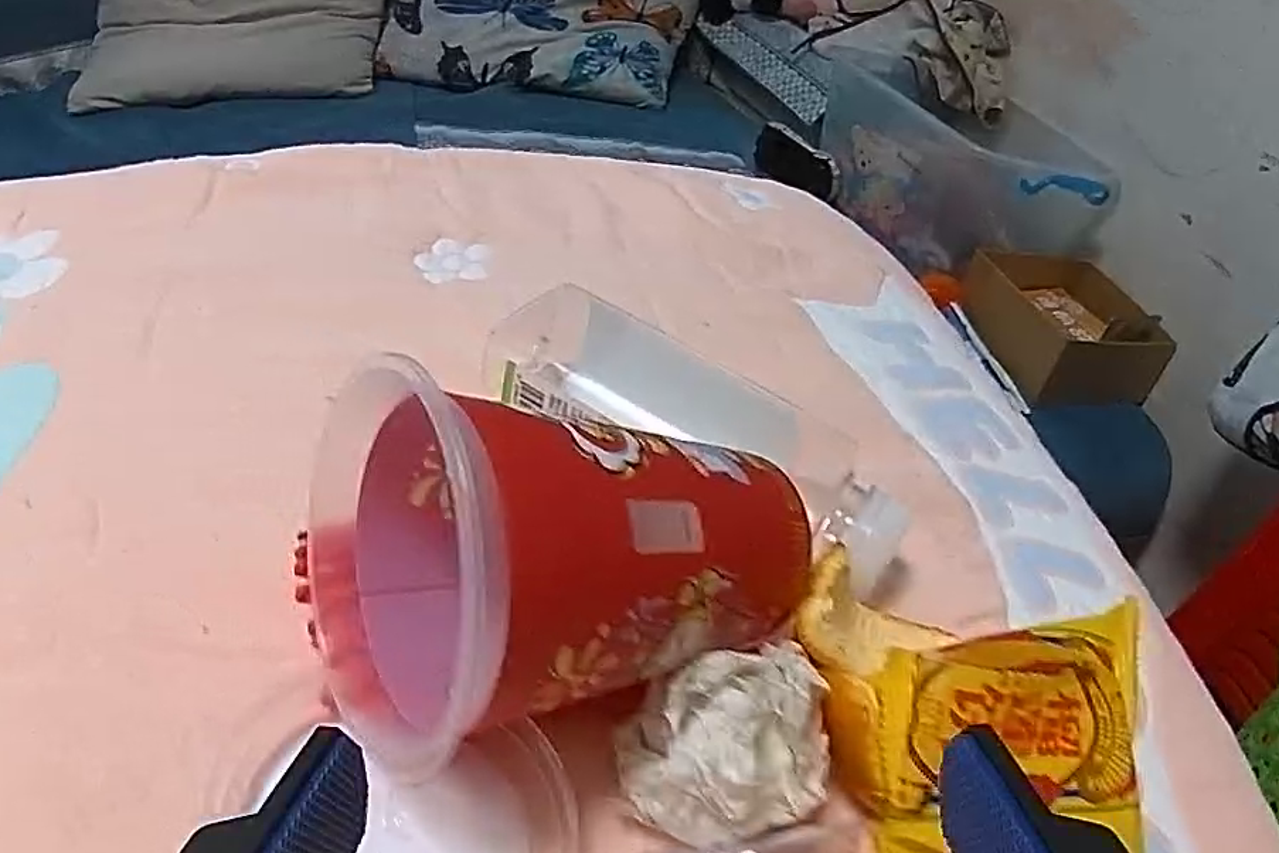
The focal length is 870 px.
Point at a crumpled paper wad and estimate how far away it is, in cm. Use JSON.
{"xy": [728, 743], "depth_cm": 19.5}
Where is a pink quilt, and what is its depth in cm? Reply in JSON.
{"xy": [81, 424], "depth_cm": 29.2}
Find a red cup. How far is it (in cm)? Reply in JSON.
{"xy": [571, 570], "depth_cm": 17.1}
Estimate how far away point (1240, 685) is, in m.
0.676
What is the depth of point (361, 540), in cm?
21.9
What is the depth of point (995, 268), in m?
1.059
